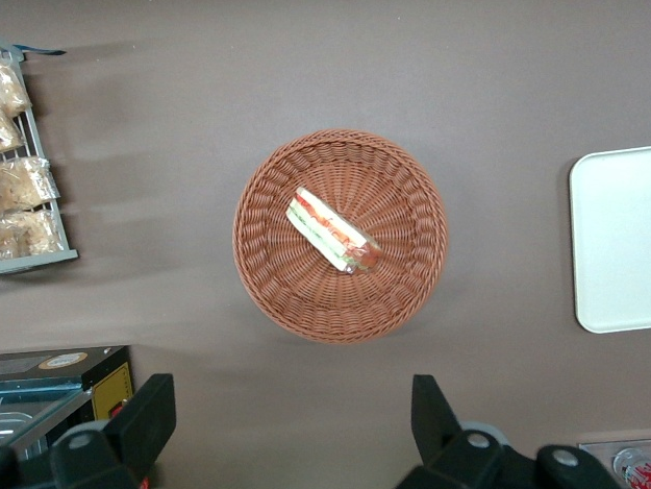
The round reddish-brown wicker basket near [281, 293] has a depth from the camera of 59.7 cm.
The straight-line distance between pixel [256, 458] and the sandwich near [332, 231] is 40.8 cm.
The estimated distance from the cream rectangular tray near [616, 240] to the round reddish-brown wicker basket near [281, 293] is 49.7 cm.
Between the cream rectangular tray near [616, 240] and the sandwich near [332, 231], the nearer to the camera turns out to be the sandwich.
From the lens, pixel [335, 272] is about 60.2 cm away.
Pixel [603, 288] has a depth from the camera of 59.4 cm.
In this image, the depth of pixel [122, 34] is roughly 59.3 cm.
